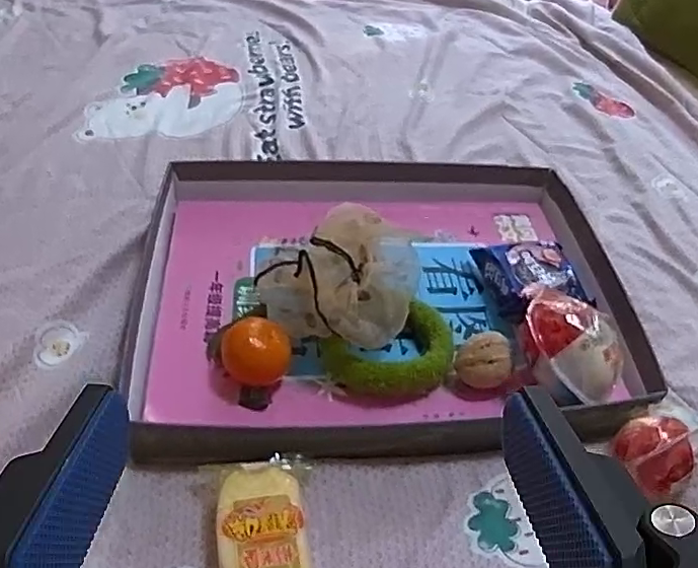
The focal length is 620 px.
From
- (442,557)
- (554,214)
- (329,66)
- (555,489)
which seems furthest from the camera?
(329,66)

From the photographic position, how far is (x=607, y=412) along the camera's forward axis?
32.1cm

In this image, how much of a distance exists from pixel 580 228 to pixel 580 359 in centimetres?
14.7

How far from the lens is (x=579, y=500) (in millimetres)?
86

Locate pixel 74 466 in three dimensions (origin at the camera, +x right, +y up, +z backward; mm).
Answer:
(-43, -30, -90)

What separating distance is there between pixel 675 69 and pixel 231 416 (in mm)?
741

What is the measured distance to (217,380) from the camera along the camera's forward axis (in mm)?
345

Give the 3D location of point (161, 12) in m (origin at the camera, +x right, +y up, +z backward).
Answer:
(-0.233, 0.335, -0.702)

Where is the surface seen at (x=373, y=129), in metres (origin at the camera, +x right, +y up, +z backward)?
(0.022, 0.138, -0.549)

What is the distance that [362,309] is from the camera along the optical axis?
0.337 m

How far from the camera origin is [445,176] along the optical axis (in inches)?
18.72

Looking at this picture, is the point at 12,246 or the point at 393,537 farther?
the point at 12,246

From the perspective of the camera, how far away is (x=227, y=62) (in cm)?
61.3

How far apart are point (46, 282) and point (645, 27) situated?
79.9cm

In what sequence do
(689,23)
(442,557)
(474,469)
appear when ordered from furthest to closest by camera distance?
1. (689,23)
2. (474,469)
3. (442,557)

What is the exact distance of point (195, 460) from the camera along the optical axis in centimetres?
30.8

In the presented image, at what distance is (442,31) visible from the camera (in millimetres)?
698

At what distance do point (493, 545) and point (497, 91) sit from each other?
46.9cm

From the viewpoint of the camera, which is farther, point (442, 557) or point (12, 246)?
point (12, 246)

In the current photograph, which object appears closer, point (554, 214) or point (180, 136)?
point (554, 214)

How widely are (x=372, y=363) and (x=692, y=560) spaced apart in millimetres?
269

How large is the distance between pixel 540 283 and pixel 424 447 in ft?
0.439

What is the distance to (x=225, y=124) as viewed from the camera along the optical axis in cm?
53.4
